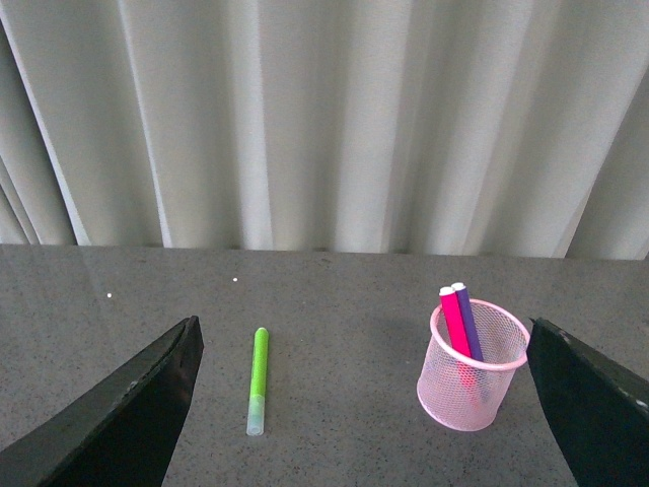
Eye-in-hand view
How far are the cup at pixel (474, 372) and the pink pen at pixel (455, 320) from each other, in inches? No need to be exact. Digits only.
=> 2
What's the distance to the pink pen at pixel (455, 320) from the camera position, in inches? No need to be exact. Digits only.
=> 14
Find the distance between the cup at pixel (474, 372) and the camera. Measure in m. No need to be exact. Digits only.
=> 0.34
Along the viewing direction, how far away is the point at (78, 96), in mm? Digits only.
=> 524
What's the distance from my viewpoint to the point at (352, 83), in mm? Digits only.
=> 528
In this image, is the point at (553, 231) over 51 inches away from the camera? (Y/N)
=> N.
